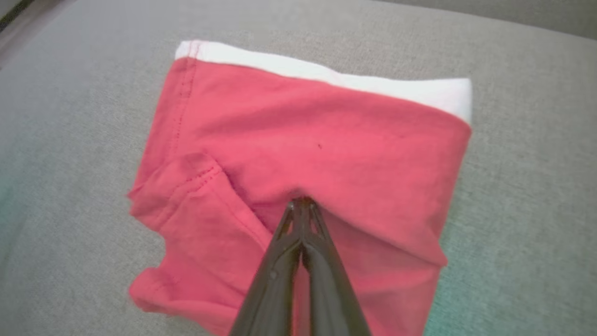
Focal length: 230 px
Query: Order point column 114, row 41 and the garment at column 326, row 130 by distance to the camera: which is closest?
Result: Going with the garment at column 326, row 130.
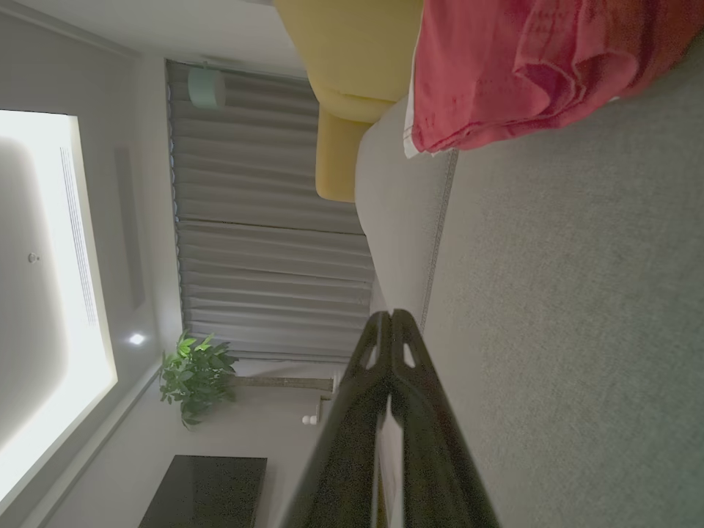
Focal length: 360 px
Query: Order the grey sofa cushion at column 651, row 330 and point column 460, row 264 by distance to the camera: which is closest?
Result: Going with the grey sofa cushion at column 651, row 330.
